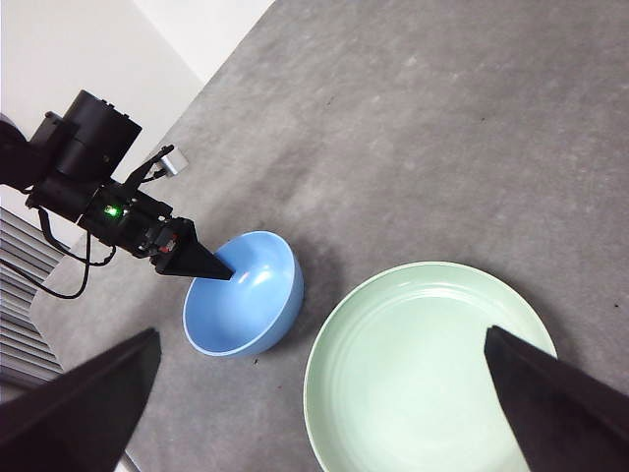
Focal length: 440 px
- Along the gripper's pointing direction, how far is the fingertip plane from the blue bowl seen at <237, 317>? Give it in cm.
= 31.0
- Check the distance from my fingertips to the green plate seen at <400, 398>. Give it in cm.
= 26.4
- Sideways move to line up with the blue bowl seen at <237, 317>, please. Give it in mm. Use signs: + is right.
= -92
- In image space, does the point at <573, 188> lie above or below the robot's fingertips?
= above
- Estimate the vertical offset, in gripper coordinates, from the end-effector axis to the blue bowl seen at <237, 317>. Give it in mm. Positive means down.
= 184
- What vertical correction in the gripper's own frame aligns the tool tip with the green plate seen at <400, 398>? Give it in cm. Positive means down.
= 18.1
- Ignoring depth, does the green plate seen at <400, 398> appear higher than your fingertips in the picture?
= no
